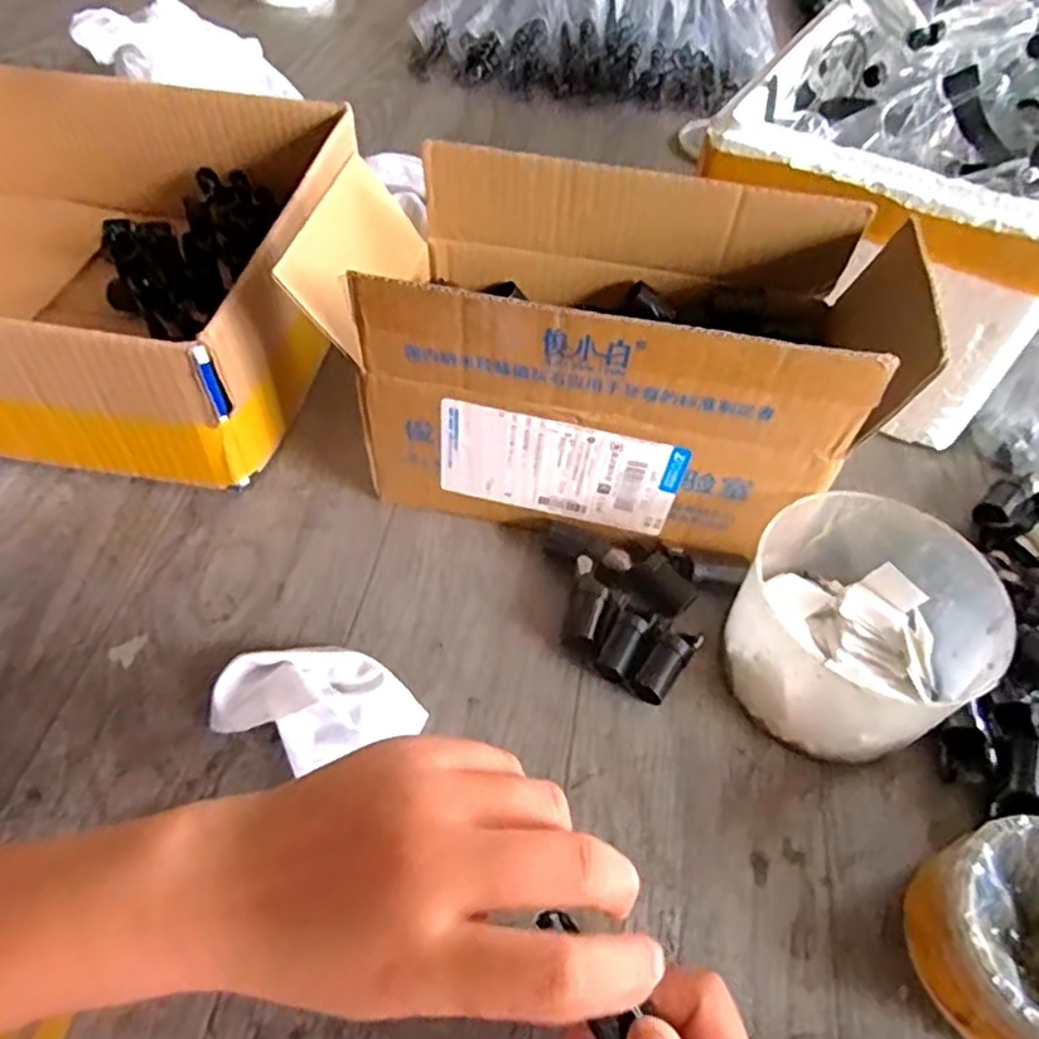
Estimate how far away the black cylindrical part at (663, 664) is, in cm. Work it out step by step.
Opposite edges: (685, 633), (640, 699)
Physical size ~ 4.2 cm
Size in the image = sqrt((685 - 640)**2 + (699 - 633)**2) = 80 px
Focal length ~ 750 px
Depth = focal length * physical size / size in the image = 750 * 4.2 / 80 = 39.4 cm
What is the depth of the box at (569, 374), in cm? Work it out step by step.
Opposite edges: (274, 272), (940, 370)
Physical size ~ 38.0 cm
Size in the image = sqrt((940 - 274)**2 + (370 - 272)**2) = 673 px
Depth = focal length * physical size / size in the image = 750 * 38.0 / 673 = 42.3 cm
